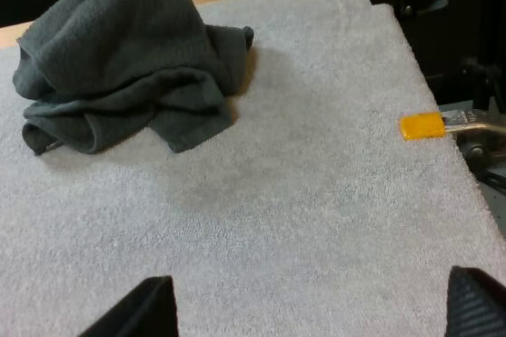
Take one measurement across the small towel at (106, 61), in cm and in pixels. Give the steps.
Real size ≈ 20.5 cm
Opposite edges: (19, 63), (245, 60)
Size in pixels = √((245 - 19)² + (63 - 60)²) = 226 px
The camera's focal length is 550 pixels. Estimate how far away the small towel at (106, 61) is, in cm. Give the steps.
Distance from the camera = focal length × real size / size in pixels = 550 × 20.5 / 226 = 49.9 cm
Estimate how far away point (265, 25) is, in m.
0.620
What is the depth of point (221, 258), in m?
0.403
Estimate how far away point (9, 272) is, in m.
0.430
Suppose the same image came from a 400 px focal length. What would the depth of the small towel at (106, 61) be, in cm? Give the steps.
Distance from the camera = focal length × real size / size in pixels = 400 × 20.5 / 226 = 36.3 cm
